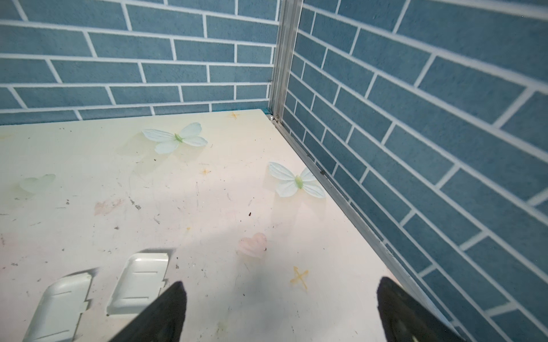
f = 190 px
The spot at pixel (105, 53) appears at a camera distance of 34.0 cm.
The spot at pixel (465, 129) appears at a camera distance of 21.3 cm.
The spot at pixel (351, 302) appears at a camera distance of 22.3 cm.
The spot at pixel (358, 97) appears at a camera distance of 32.6 cm.
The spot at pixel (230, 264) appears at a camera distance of 22.9 cm.
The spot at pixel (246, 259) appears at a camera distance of 23.5 cm.
